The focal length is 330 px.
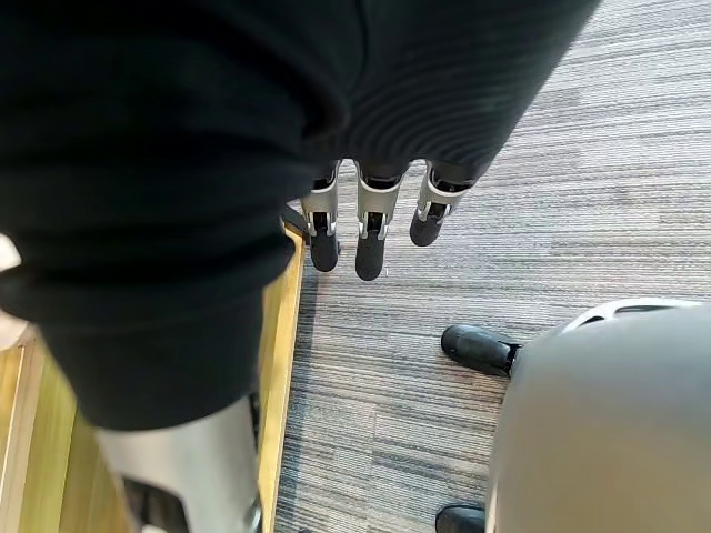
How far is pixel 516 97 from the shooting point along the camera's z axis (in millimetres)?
61

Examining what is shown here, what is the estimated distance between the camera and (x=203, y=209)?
0.045 meters

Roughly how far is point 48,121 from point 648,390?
17.4 centimetres

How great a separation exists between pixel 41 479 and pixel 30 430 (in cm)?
4.3

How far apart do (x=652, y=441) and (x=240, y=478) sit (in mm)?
133

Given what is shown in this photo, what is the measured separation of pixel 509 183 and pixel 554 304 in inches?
8.08

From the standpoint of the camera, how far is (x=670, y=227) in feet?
1.518

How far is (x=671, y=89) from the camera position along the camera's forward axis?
482mm

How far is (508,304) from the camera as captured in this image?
1.723 feet

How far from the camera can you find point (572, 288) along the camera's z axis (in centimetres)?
49.6

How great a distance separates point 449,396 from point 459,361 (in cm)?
6.0

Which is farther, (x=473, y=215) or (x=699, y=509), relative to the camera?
(x=473, y=215)

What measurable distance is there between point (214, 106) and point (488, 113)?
0.160 ft

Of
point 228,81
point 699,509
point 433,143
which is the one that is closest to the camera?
point 228,81

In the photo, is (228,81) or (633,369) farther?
(633,369)

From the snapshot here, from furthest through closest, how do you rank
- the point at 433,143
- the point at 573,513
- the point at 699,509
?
the point at 573,513
the point at 699,509
the point at 433,143

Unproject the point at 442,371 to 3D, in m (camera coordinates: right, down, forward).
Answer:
(0.157, 0.148, 0.548)

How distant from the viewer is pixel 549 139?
21.13 inches

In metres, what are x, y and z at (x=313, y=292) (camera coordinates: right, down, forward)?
(-0.063, 0.024, 0.661)

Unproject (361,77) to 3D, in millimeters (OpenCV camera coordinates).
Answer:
(2, -30, 50)

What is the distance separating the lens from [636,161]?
1.601 ft

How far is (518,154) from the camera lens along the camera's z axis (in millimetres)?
551
